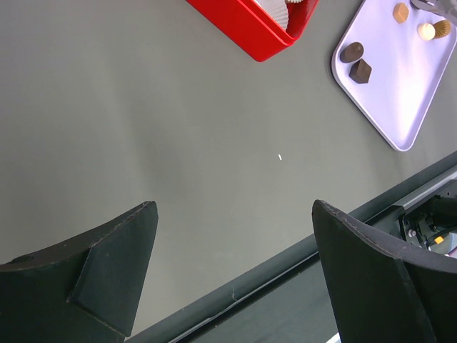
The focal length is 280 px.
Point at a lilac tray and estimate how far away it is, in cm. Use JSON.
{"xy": [408, 64], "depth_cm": 48.4}
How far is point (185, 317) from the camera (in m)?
0.31
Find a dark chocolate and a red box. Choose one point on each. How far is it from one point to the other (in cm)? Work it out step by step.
Dark chocolate: pixel (353, 53), depth ≈ 39.2 cm
Red box: pixel (241, 19), depth ≈ 28.9 cm
Gap in the image plane ≈ 16.2 cm
Depth gap = 39.2 - 28.9 = 10.3 cm
Total distance = √(gap in the image plane² + depth gap²) = √(16.2² + 10.3²) = 19.2 cm
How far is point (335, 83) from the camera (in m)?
0.41
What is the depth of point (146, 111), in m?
0.28
